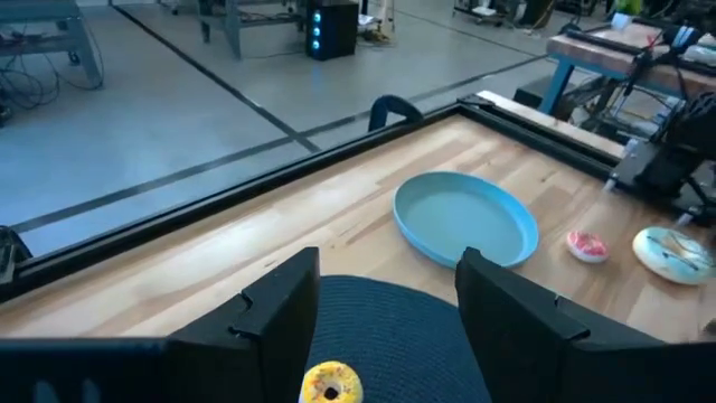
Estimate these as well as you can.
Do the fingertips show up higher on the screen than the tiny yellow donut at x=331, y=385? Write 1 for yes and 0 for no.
1.
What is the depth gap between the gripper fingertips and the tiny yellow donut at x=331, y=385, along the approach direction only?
0.128 m.
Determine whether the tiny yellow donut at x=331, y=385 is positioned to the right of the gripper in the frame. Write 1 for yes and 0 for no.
0
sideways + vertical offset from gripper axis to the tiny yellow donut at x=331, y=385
0.034 m to the left, then 0.182 m down.
